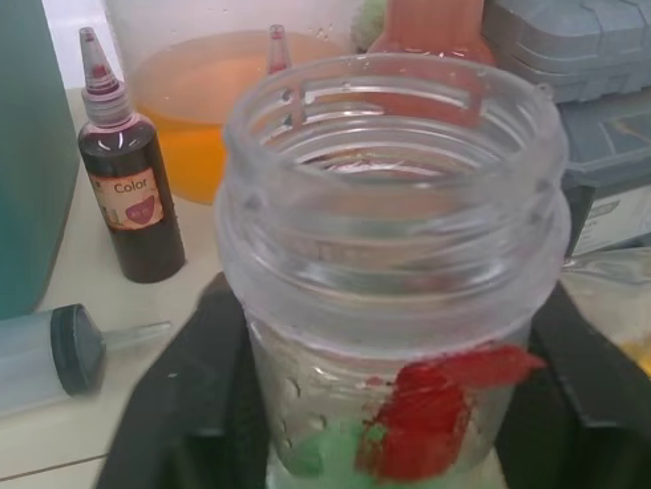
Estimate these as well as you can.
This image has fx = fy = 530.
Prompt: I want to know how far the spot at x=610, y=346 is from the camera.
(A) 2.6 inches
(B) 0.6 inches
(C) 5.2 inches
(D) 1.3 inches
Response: A

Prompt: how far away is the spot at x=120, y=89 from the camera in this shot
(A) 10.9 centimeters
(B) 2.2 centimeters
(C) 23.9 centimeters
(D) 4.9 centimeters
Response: C

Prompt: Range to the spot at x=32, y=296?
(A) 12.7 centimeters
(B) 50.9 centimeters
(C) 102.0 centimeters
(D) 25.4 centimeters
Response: D

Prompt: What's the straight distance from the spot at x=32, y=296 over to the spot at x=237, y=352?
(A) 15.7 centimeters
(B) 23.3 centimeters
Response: B

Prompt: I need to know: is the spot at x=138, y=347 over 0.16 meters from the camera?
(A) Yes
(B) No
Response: A

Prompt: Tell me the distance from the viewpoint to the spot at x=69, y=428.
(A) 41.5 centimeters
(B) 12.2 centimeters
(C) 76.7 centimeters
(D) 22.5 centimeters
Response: D

